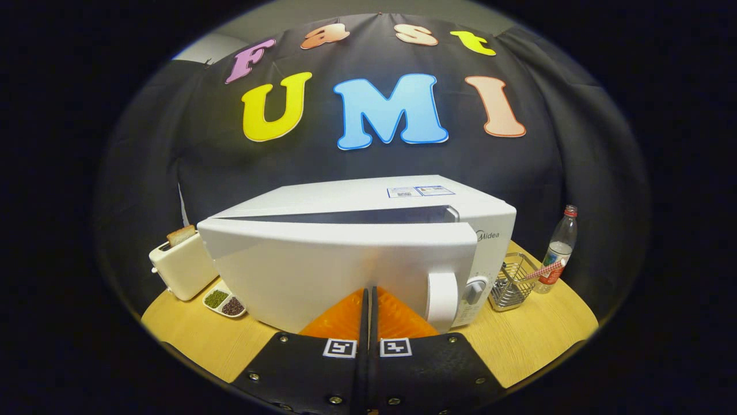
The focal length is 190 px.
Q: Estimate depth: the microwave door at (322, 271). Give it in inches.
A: It's roughly 5.4 inches from the lens.
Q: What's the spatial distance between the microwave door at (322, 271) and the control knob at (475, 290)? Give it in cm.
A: About 15.9 centimetres apart.
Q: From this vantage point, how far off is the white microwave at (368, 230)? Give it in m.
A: Looks like 0.132 metres.
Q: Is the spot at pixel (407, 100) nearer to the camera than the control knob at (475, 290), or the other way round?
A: The control knob at (475, 290) is closest.
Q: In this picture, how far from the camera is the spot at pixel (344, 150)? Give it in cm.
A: It's 54.2 centimetres away.
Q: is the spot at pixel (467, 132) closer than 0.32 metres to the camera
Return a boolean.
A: False
